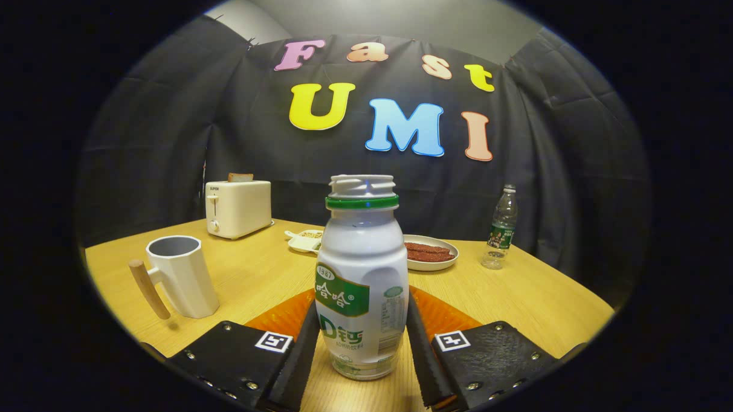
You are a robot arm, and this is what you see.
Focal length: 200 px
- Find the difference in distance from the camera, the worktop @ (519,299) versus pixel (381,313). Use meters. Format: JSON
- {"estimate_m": 0.151}
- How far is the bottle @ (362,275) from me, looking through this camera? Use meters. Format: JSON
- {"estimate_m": 0.087}
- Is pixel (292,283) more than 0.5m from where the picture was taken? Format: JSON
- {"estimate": false}
